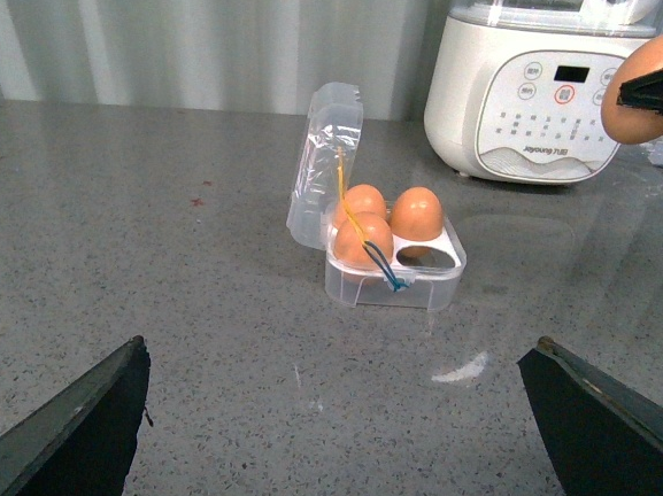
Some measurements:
**From the fingertips, how would one move along the gripper's axes to arrive at the egg at (631, 126)?**
6.9 inches right, 0.3 inches up, 6.7 inches forward

